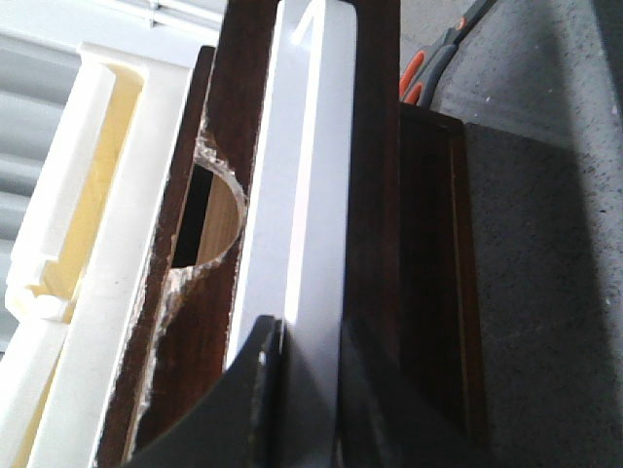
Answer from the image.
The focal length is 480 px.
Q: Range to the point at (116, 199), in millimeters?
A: 276 mm
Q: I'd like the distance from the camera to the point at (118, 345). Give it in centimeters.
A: 24.6 cm
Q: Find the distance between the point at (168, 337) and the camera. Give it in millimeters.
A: 136 mm
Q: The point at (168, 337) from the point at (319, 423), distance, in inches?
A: 2.3 in
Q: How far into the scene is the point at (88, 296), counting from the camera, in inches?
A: 9.9 in
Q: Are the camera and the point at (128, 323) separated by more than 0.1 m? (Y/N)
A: Y
